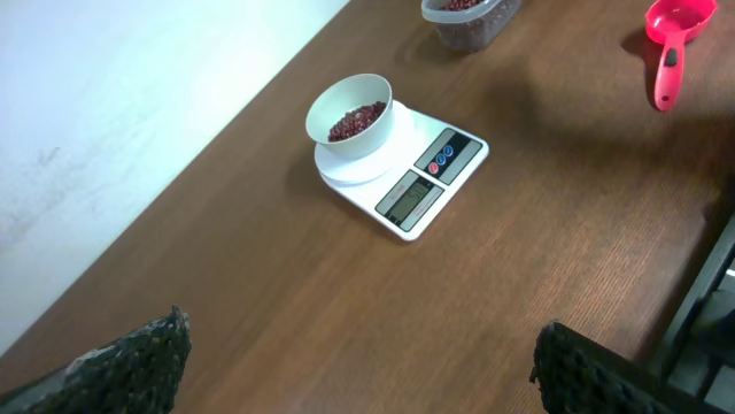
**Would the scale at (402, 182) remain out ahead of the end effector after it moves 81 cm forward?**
nope

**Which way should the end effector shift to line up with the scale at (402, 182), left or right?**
right

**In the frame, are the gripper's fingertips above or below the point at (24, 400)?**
above

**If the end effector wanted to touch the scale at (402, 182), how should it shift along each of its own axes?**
right by 4.2 cm, down by 10.1 cm, forward by 35.3 cm

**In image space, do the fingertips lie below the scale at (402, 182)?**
yep

